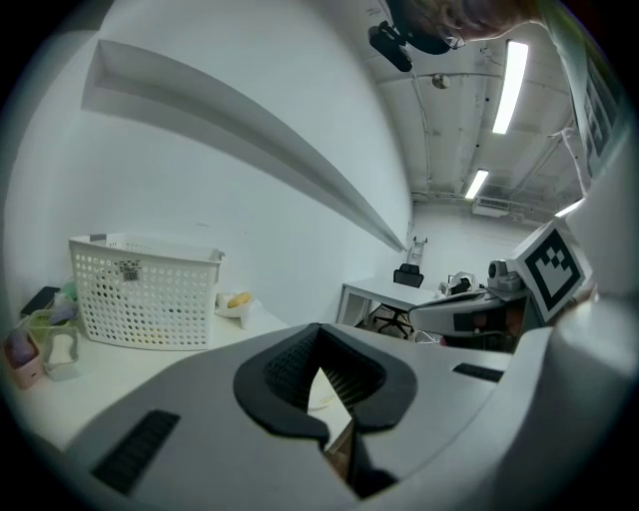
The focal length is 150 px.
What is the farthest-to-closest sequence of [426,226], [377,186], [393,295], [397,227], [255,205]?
[426,226], [397,227], [377,186], [393,295], [255,205]

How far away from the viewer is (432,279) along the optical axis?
3.647 metres

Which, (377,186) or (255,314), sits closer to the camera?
(255,314)

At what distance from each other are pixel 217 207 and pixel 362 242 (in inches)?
55.61

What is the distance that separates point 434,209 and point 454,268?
1871 mm

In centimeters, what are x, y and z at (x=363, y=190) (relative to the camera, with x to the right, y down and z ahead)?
(34.5, -46.3, 107.8)

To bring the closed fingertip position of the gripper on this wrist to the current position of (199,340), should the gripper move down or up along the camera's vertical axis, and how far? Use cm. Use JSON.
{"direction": "down", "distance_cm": 14.2}

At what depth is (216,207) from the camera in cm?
48.0

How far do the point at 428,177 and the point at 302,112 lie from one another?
3294 mm

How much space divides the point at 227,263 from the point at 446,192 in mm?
4983

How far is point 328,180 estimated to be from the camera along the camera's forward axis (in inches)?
36.04

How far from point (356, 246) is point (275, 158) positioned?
111.2 centimetres

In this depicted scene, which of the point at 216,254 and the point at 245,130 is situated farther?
the point at 245,130

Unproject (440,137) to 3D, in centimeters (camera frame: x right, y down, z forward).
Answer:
(208.8, -194.5, 177.1)

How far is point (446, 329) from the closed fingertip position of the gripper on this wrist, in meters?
0.119

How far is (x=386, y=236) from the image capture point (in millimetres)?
2437

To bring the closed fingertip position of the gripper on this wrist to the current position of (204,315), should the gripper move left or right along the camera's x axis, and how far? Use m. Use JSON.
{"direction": "left", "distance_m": 0.242}

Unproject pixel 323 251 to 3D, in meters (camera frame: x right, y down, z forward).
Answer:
(0.036, 0.003, 1.054)

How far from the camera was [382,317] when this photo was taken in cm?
216.6

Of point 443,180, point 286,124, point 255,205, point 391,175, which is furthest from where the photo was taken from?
point 443,180

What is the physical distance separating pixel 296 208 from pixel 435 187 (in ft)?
14.387

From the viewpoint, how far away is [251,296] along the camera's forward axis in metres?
0.490

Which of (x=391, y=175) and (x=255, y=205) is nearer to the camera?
(x=255, y=205)

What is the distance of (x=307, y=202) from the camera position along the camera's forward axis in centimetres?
84.7

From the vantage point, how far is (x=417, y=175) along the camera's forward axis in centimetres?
287.6

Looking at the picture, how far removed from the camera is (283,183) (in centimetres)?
69.6

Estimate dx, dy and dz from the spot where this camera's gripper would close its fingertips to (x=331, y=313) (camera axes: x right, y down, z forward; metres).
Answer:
(0.111, 0.520, 1.182)
